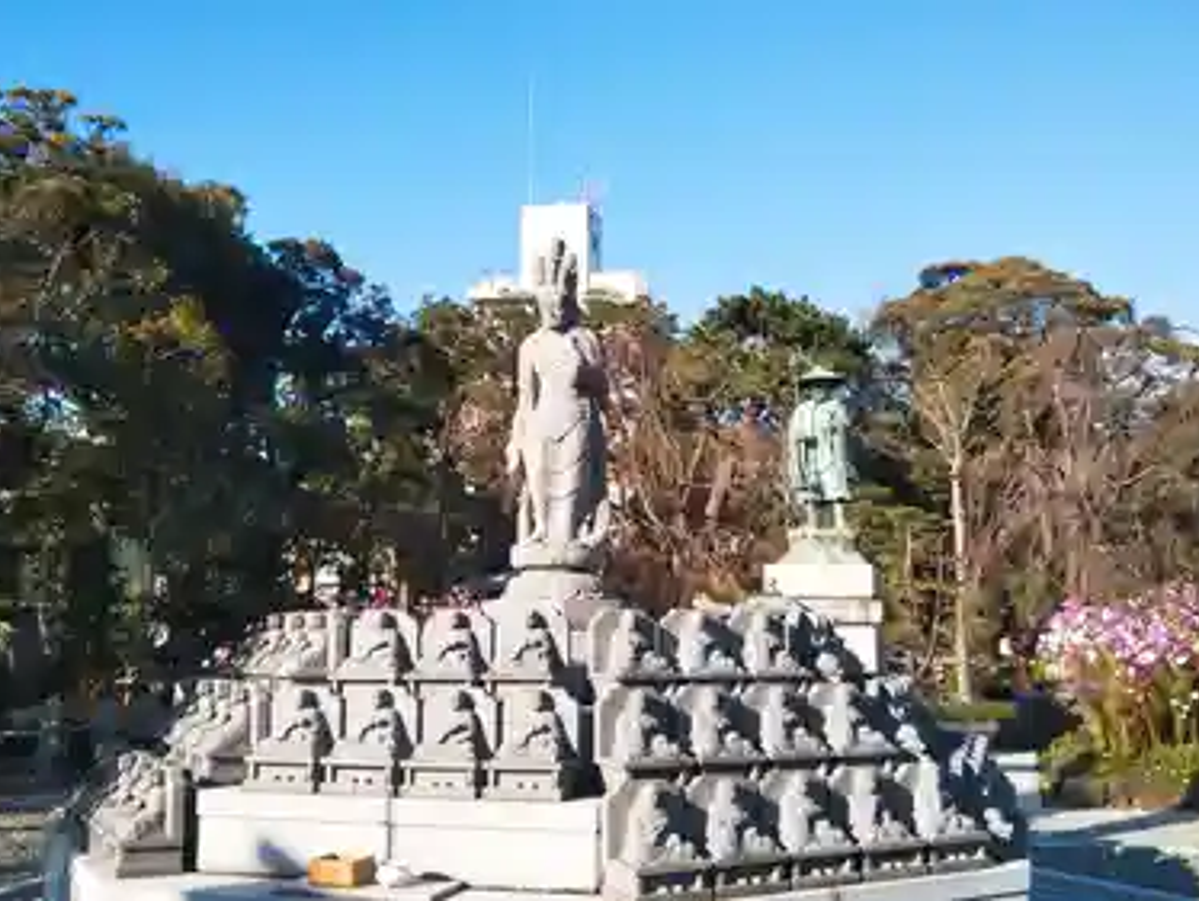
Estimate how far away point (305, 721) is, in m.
7.328
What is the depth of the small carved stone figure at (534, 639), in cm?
734.4
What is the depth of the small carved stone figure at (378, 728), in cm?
714.8
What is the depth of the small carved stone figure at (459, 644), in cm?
733.2
